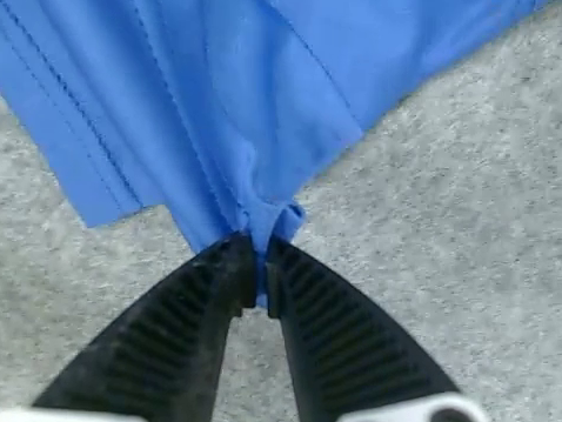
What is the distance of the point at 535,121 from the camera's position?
19.0 centimetres

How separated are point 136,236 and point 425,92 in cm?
10.9

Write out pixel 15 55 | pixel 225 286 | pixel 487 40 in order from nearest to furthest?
pixel 225 286
pixel 15 55
pixel 487 40

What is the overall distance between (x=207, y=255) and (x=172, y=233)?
63mm

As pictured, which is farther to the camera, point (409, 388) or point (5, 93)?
point (5, 93)

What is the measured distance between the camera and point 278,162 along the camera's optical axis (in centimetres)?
16.4

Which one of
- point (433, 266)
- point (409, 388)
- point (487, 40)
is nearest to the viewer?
point (409, 388)

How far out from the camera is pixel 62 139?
0.161m

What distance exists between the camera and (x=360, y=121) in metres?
0.166

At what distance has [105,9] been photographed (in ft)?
0.465

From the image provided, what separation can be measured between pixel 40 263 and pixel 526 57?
0.178m

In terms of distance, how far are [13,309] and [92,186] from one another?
0.056m

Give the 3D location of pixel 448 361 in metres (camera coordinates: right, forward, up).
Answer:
(0.073, 0.236, -0.065)

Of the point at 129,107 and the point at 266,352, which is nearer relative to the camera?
the point at 129,107

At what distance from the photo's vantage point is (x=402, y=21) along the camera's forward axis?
15.4 centimetres

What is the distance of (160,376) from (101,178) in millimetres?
93

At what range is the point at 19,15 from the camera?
0.142 metres

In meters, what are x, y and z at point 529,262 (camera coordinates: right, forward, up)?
(0.101, 0.218, -0.021)

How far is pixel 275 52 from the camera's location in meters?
0.157

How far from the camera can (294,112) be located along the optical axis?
6.33 inches

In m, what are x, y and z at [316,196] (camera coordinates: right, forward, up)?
(0.013, 0.188, 0.005)

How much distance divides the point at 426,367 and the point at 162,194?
101mm
